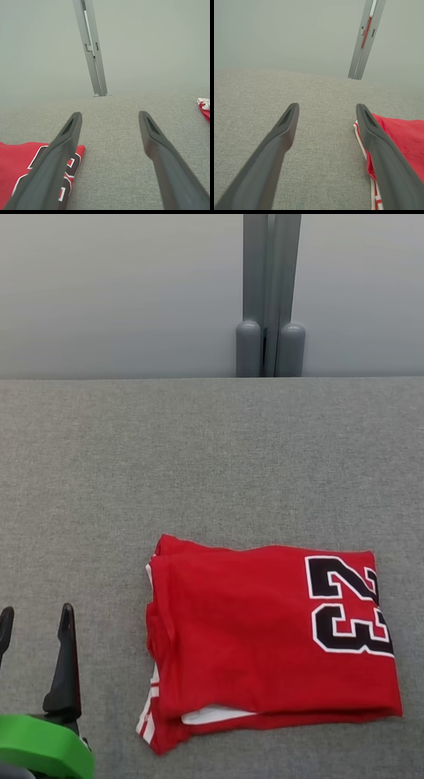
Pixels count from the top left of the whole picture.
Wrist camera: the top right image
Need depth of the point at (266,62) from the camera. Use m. Around 0.747 metres
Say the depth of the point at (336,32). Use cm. Around 65.5 centimetres
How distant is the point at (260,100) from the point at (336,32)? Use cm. Around 52.9 centimetres
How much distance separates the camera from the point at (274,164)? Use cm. Around 6.6 centimetres
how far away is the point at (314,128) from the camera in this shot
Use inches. Around 9.9 inches
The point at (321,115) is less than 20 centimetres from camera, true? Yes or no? No
